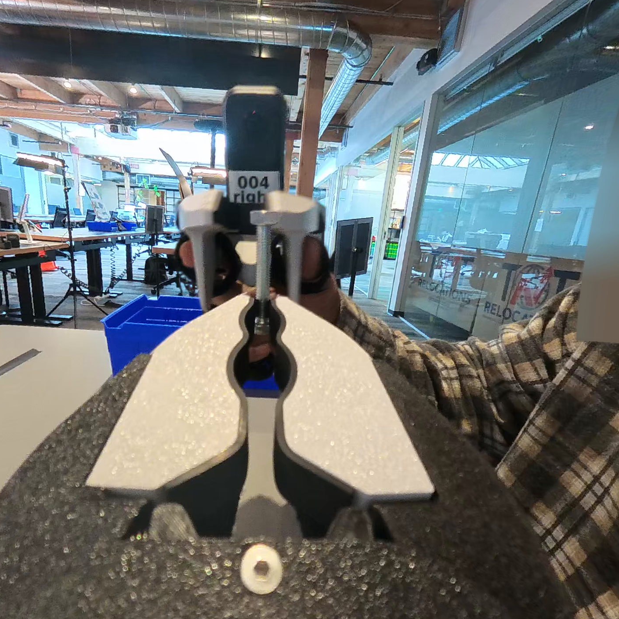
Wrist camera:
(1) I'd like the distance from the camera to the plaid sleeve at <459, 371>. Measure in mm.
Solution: roughly 421 mm
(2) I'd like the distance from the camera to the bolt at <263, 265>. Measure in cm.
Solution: roughly 12.8 cm
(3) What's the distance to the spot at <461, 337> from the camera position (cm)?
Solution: roughly 356.5 cm
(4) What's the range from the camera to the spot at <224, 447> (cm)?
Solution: roughly 6.8 cm
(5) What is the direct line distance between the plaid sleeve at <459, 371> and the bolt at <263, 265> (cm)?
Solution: roughly 35.6 cm
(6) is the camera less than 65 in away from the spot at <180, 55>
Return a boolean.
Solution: false
